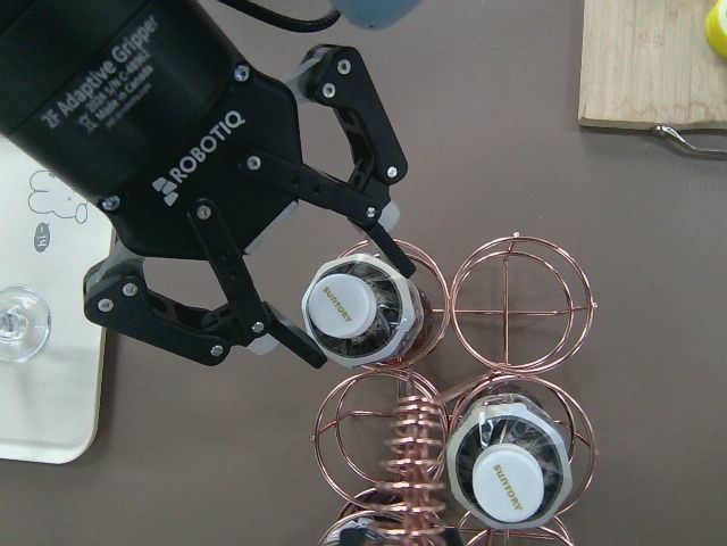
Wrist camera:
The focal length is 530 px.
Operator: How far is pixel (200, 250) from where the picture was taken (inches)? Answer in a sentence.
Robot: Looking through the camera, pixel (200, 250) is about 7.8 inches away.
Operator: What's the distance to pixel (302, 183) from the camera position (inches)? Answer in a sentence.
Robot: The camera sees pixel (302, 183) at a depth of 7.9 inches.
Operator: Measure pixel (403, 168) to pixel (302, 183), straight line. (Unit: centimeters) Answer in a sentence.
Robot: Going straight from pixel (403, 168) to pixel (302, 183) covers 4.9 centimeters.
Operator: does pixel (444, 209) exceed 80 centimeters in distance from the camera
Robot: No.
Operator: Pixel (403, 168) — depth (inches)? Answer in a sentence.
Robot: Looking through the camera, pixel (403, 168) is about 8.9 inches away.
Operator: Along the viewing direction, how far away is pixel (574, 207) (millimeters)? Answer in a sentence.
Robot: The camera is separated from pixel (574, 207) by 449 millimeters.
